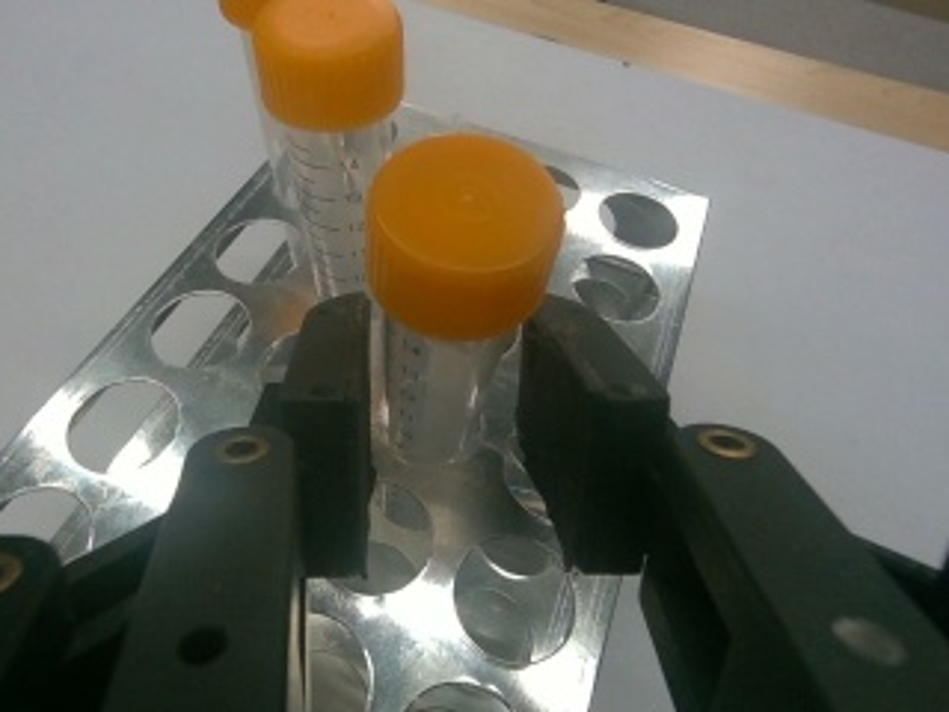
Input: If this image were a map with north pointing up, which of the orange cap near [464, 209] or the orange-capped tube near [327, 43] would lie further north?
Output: the orange-capped tube
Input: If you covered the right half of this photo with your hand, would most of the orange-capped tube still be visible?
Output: yes
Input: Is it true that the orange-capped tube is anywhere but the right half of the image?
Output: yes
